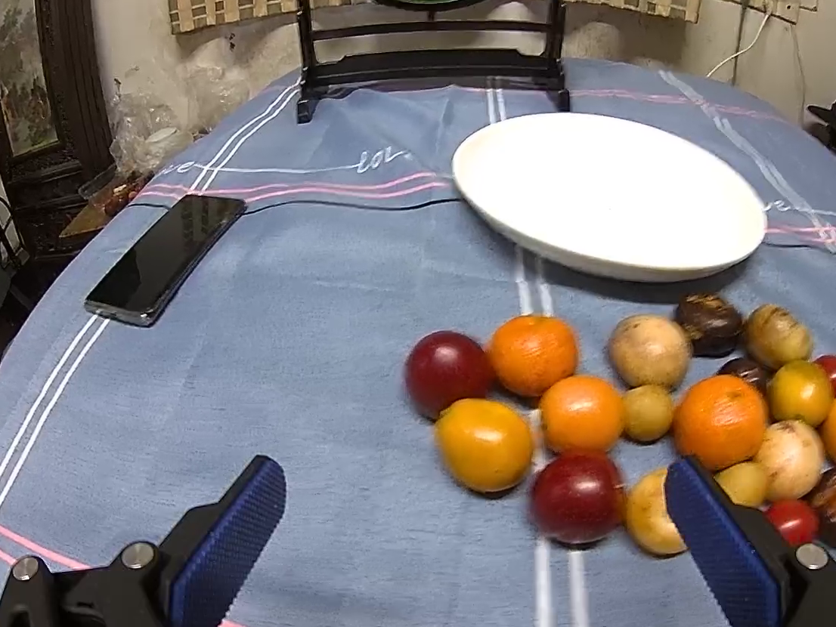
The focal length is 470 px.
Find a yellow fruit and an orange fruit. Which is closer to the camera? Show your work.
Yellow fruit: at (483, 440), depth ≈ 17.8 cm
Orange fruit: at (534, 352), depth ≈ 21.3 cm
Depths: 17.8 < 21.3
Closer: yellow fruit
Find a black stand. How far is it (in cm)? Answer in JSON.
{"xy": [542, 72], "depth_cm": 58.0}
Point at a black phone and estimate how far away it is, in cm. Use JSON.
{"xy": [139, 287], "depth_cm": 27.4}
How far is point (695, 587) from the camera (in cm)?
15.2
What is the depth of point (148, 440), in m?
0.200
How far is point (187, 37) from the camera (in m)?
1.015
